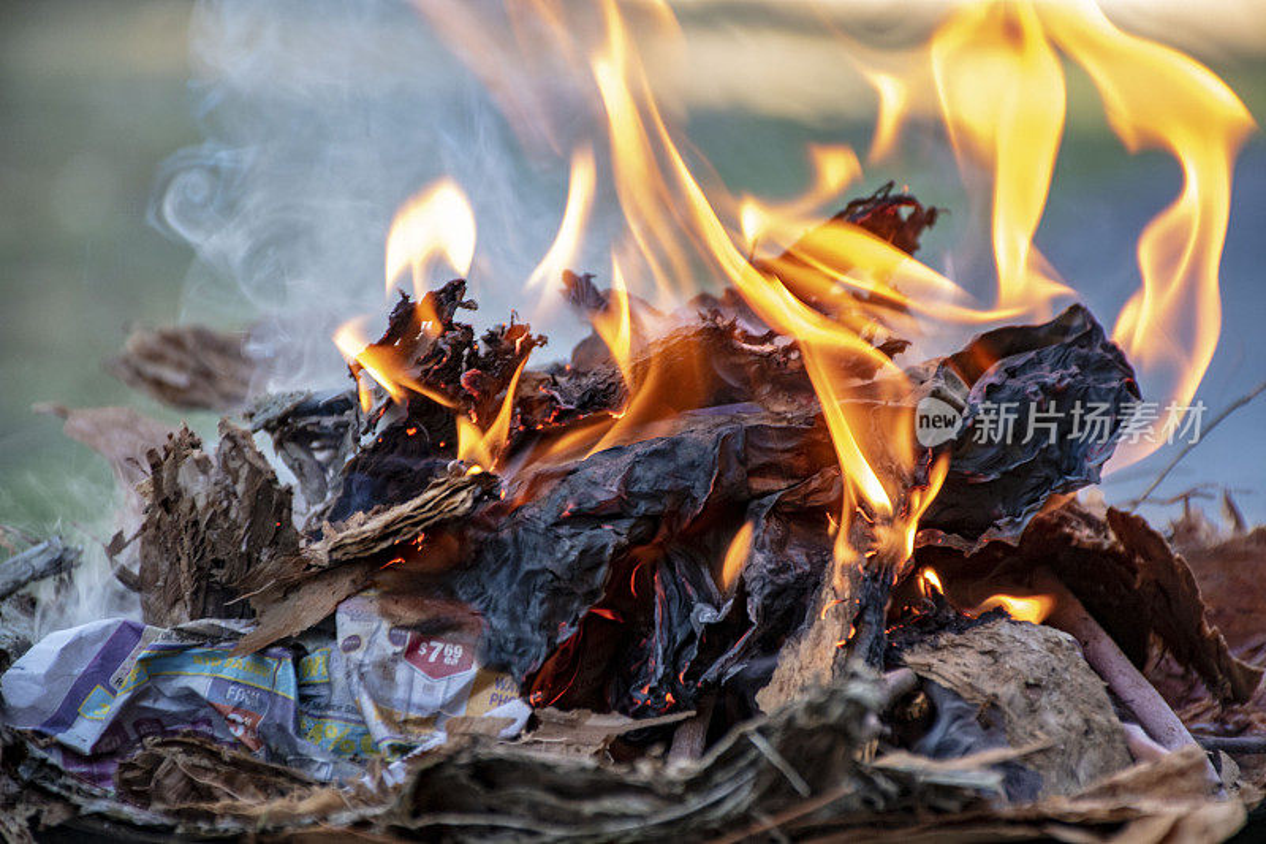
The thin stick @ (1114, 667) is roughly 1.2cm across.
The thin stick @ (1114, 667) has a depth from the camera of 50.8cm.
The direct distance between the crumpled packaging @ (418, 678) and the thin stick @ (1114, 667) works out to 23.6cm.
